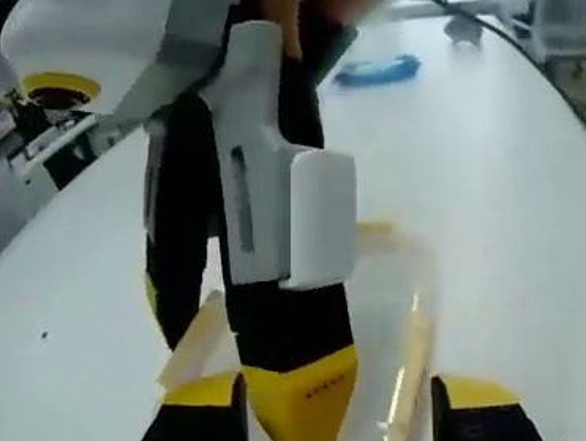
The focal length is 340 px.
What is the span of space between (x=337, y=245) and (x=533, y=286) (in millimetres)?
190

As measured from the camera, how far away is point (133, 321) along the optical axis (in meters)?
0.289

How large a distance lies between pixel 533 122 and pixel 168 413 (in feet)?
1.565

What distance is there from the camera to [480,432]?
0.062 meters

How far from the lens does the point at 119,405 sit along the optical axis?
0.215 meters

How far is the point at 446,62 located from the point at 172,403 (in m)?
0.793

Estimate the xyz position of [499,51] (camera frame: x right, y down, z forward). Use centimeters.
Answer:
(50.9, -43.6, 65.2)

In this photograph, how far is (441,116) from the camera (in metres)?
0.426

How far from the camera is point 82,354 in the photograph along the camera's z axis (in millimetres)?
272

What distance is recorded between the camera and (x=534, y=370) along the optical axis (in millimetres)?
141

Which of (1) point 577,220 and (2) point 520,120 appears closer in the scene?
(1) point 577,220

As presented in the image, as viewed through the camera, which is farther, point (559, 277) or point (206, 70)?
point (559, 277)

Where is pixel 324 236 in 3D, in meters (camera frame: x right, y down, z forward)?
(0.007, 0.004, 0.075)

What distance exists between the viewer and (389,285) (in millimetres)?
234

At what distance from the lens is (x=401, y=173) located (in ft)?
1.123

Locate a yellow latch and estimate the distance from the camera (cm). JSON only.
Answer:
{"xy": [411, 362], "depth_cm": 18.0}

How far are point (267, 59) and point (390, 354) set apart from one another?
181mm

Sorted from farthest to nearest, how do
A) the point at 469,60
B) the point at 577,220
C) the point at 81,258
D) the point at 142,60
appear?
1. the point at 469,60
2. the point at 81,258
3. the point at 577,220
4. the point at 142,60
